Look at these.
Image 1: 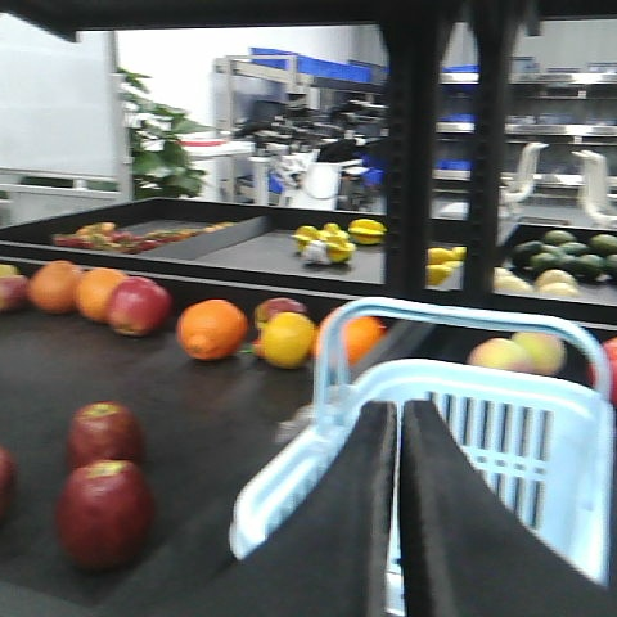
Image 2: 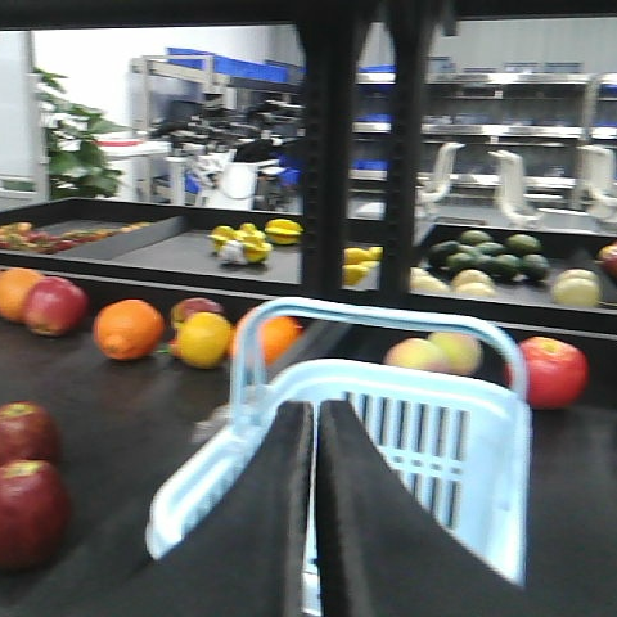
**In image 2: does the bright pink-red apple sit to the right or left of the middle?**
Left

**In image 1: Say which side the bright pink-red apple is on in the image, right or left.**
Left

